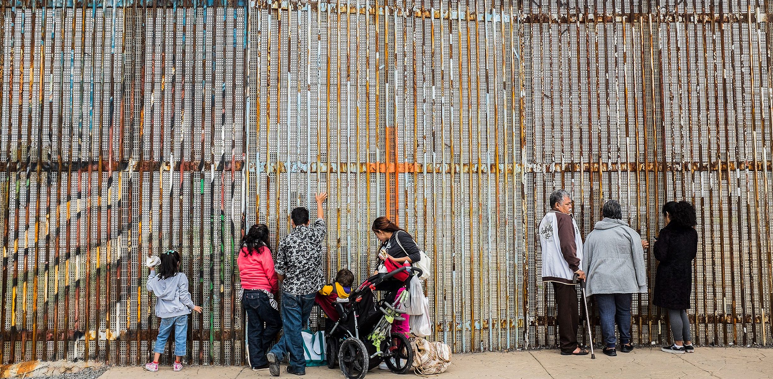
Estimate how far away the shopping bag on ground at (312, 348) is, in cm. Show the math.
Edge pixels: (308, 329), (310, 366)
Actual span ≈ 36.2 cm
Span in the image = √((310 − 308)² + (366 − 329)²) = 37 px
Focal length ≈ 550 px
Depth = focal length × actual span ÷ span in the image = 550 × 36.2 ÷ 37 = 538.1 cm
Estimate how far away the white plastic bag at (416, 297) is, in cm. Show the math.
Edge pixels: (415, 274), (415, 315)
Actual span ≈ 37.0 cm
Span in the image = 315 − 274 = 41 px
Depth = focal length × actual span ÷ span in the image = 550 × 37.0 ÷ 41 = 496.3 cm
